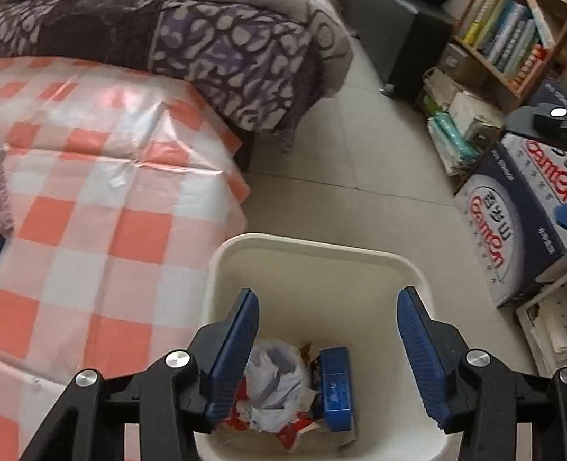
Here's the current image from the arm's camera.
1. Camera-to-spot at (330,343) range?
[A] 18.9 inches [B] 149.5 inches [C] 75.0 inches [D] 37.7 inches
A
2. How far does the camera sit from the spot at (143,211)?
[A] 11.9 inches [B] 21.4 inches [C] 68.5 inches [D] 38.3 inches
A
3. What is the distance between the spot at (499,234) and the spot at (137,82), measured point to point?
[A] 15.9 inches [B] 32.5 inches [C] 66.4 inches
B
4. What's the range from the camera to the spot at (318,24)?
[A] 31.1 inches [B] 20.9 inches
B
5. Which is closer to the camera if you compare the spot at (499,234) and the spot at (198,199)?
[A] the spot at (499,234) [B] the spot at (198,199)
B
